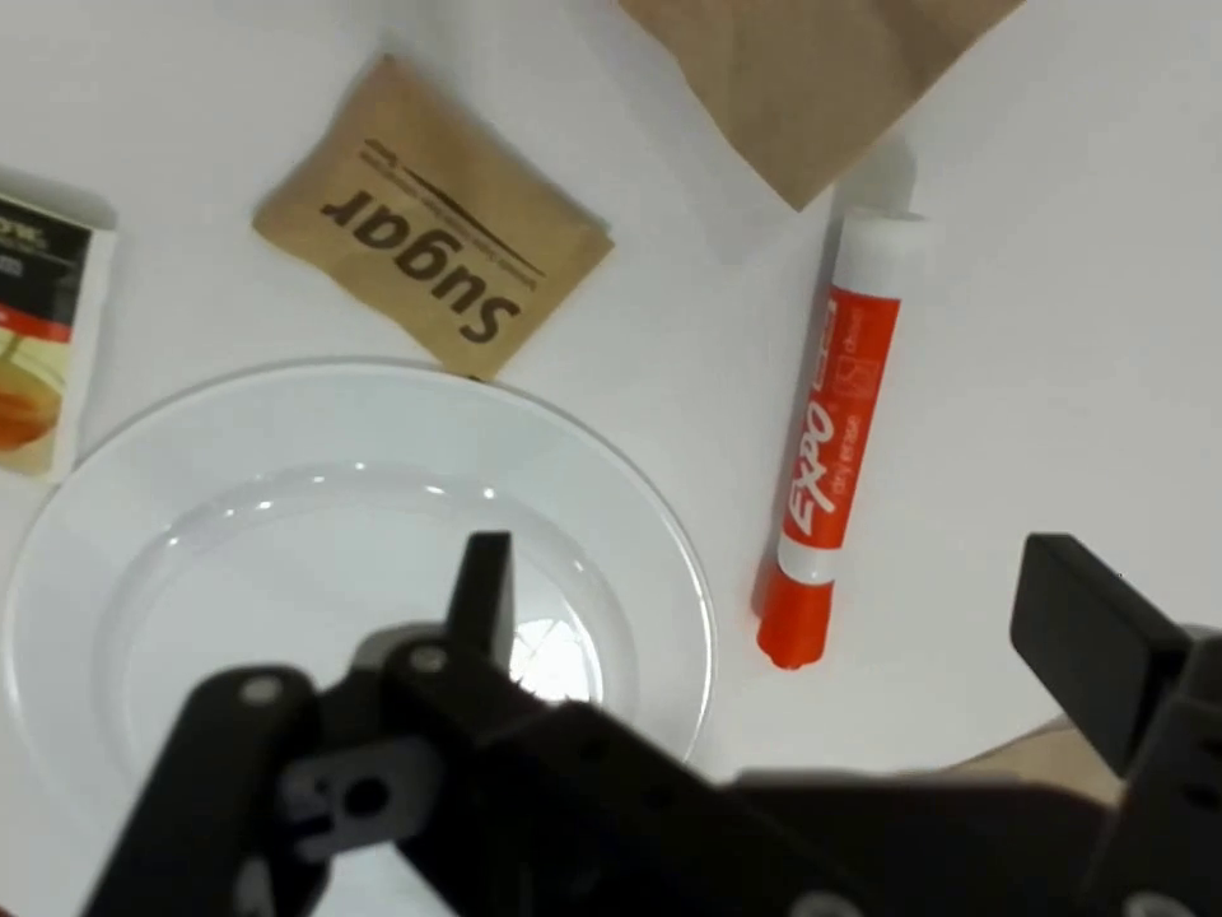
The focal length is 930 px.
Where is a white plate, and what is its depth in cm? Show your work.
Pixel: (350, 414)
Edge pixels: (4, 674), (671, 513)
Size in pixels = sqrt((671 - 4)^2 + (674 - 513)^2) = 686 px
True size ≈ 17.4 cm
Distance from the camera = focal length * true size / size in pixels = 930 * 17.4 / 686 = 23.6 cm
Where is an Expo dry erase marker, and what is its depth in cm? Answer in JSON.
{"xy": [840, 427], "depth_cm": 21.5}
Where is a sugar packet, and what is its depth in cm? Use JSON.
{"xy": [433, 229], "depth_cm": 20.2}
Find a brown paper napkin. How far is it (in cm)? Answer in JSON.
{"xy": [821, 77], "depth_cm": 18.3}
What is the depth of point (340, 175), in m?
0.195
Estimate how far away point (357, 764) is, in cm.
11.1
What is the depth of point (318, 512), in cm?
22.8
